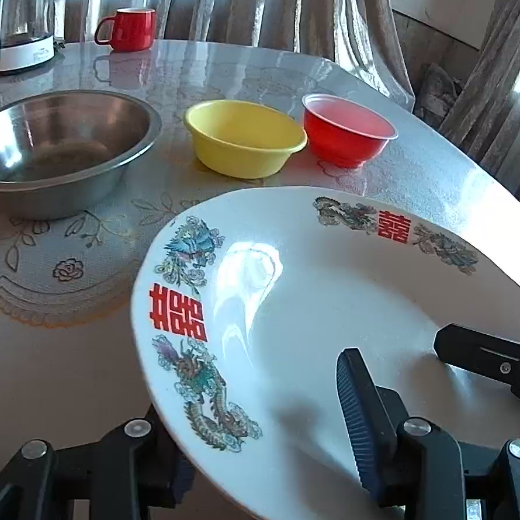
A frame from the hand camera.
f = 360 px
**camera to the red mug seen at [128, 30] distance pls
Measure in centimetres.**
54.3 centimetres.

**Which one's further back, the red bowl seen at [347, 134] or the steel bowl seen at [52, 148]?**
The red bowl.

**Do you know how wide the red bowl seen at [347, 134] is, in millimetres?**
93 millimetres.

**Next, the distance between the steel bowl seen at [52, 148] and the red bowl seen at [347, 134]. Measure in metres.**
0.283 metres.

